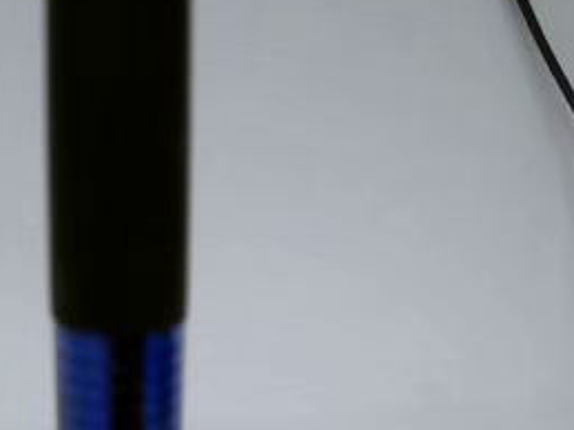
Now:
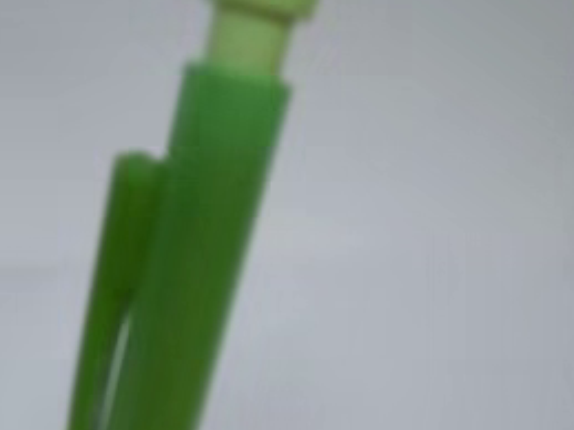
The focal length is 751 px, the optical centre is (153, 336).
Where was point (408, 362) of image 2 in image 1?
out of view
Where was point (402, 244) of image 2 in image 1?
[394, 384]
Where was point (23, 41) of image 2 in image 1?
[25, 220]
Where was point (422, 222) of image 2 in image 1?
[409, 361]
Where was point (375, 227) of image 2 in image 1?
[365, 369]
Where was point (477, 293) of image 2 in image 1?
[477, 426]
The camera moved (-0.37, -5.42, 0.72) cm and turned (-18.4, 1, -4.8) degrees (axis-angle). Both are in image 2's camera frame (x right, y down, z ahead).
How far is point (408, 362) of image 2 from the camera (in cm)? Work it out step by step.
Match in image 1: out of view, so can't triangulate
Depth ≈ 41.4 cm
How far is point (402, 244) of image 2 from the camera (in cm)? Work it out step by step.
Match in image 1: (394, 384)
Lens distortion: small
With the camera's turn undone = (394, 384) rotated by (18.4, -1, 4.8) degrees = (391, 159)
Parallax in y = 159 − 244 = -85 px
Pixels from centre = 159 − 336 = -177 px
Depth = (focal length × move down − pixels from centre × move ahead) ÷ parallax = (751 × (-5.42) − (-177) × 0.72) ÷ (-85) = (-4070.42 − (-127.44)) ÷ (-85) = -3942.98 ÷ (-85) = 46.4 cm
